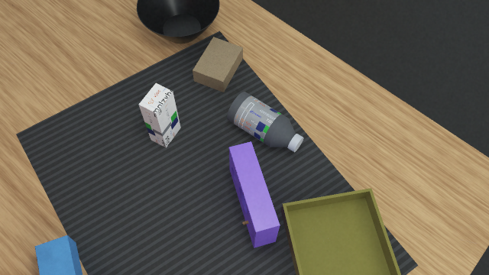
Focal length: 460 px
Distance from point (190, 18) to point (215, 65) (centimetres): 16.0 centimetres
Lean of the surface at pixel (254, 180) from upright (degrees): 90°
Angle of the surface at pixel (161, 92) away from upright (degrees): 90°
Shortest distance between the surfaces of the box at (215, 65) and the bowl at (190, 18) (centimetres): 1.9 centimetres
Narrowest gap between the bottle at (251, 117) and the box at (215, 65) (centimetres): 4.9 centimetres
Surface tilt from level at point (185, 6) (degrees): 56°
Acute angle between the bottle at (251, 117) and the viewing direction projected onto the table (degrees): 56°
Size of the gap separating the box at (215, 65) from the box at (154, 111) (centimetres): 9.9 centimetres
